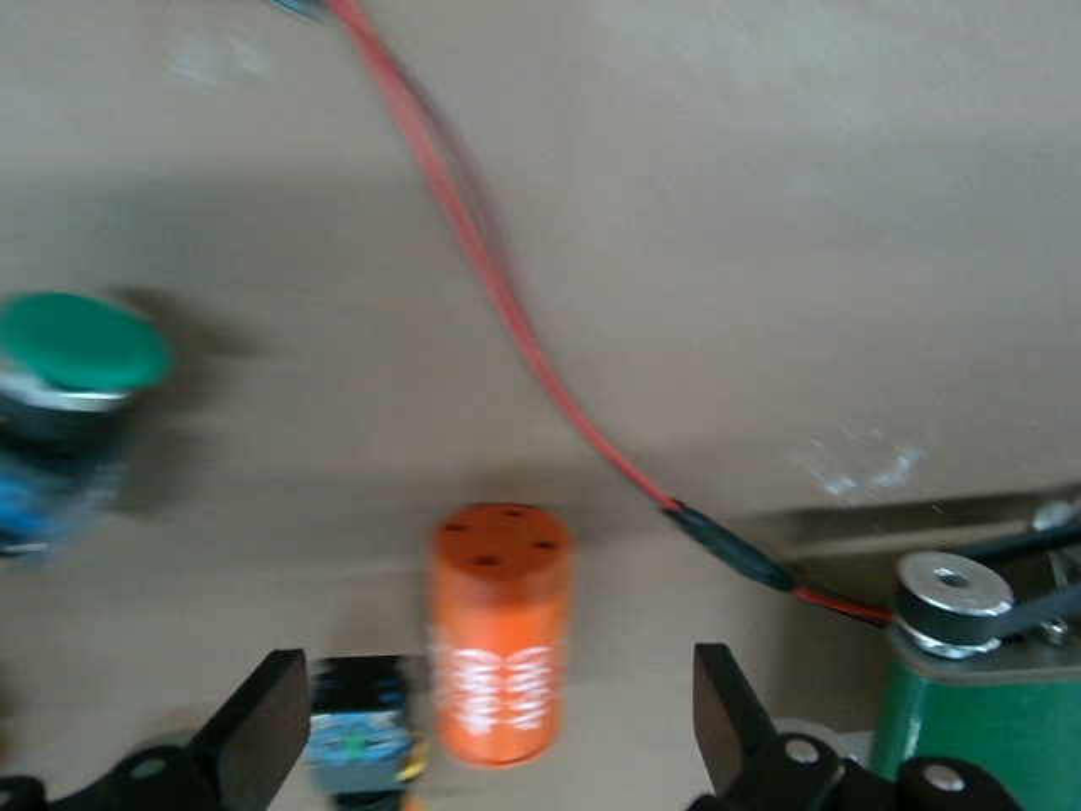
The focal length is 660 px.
If a scanner swept across the photo starting from its left edge, which would it reach first, the green-capped button seen at x=76, y=342 or the orange cylinder seen at x=500, y=556?
A: the orange cylinder B: the green-capped button
B
If the green-capped button seen at x=76, y=342 were slid straight up to the top edge of the photo, would it still be in the left half?
A: yes B: no
A
